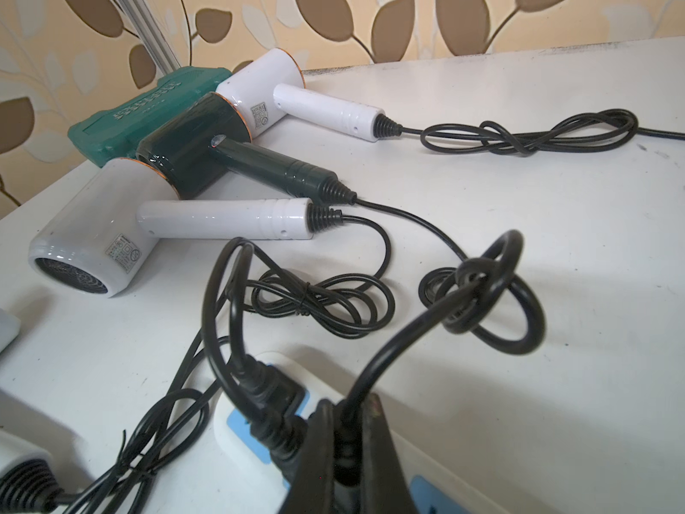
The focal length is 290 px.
**The spot at (59, 92) and the spot at (104, 128): which one is nearer to the camera?**
the spot at (104, 128)

**Which is nearer in depth, the spot at (235, 67) or the spot at (123, 386)?**
the spot at (123, 386)

**How big is the depth gap between the spot at (614, 277) and the spot at (642, 341)? A rough figure will do. Don't use digits.**
two centimetres

**Compute the depth of the spot at (556, 158) in camera coordinates. A rough figure will do. Don't use digits.**
twenty-five centimetres

**Straight-line distance, the spot at (104, 128) to the spot at (235, 67)? A rough figure will do. Don't use digits.**
twenty-nine centimetres

**In the actual world, the spot at (614, 277) is how far from the spot at (59, 92)? A rough figure will do. Don't use digits.**
eighty-two centimetres

